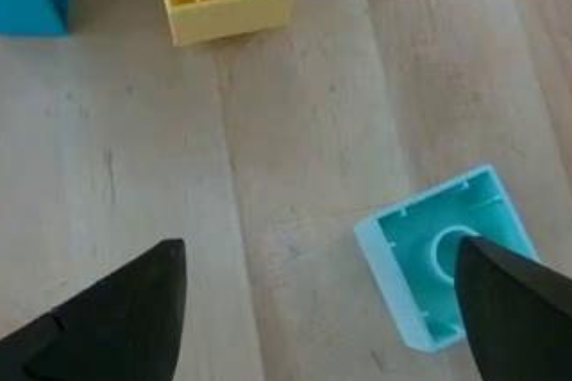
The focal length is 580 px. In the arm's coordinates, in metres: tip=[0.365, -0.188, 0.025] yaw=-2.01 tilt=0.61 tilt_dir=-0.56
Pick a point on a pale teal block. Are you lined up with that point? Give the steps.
Pale teal block: pixel (438, 258)
Spot straight below the gripper: (300, 273)
Error right in the picture ≈ 0.029 m
Error up in the picture ≈ 0.002 m
Picture right, in the arm's axes = (cos(yaw), sin(yaw)) = (cos(-2.01), sin(-2.01)) = (-0.425, -0.905)
Picture up, in the arm's axes = (-sin(yaw), cos(yaw)) = (0.905, -0.425)
Move = error right × picture right + error up × picture up = 0.029 × (-0.425, -0.905) + 0.002 × (0.905, -0.425) = (-0.011, -0.027) m
Target = tip + move = (0.365, -0.188) + (-0.011, -0.027) = (0.354, -0.215) m
Length of the move = √((-0.011)² + (-0.027)²) = 0.029 m
Lined up (within 0.02 m)? 0.029 ≥ 0.02, so no
